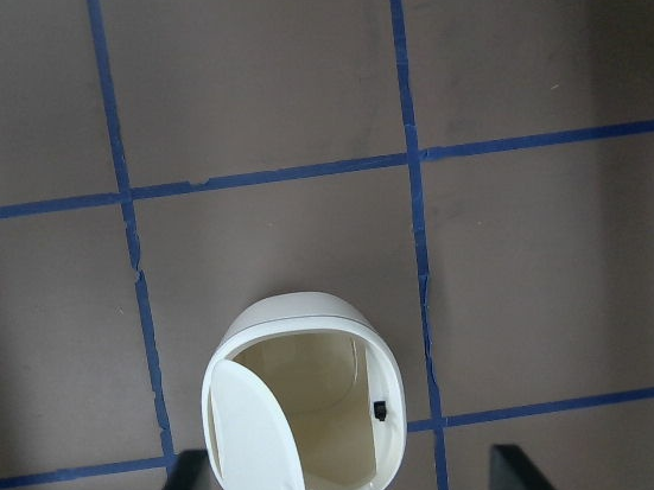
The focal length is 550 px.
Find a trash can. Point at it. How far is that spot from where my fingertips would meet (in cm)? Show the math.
Where the fingertips would meet: at (348, 470), depth ≈ 16.0 cm
Trash can: at (305, 415), depth ≈ 47.8 cm
Forward = object depth − fingertip depth = 47.8 − 16.0 = 31.8 cm
Right of the fingertips ≈ -1.6 cm
Down from the fingertips ≈ 7.2 cm
Straight-line distance = √(forward² + right² + down²) = √(31.8² + (-1.6)² + 7.2²) = 32.6 cm
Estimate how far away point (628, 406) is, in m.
0.505
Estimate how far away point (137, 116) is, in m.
0.445
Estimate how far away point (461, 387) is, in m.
0.495
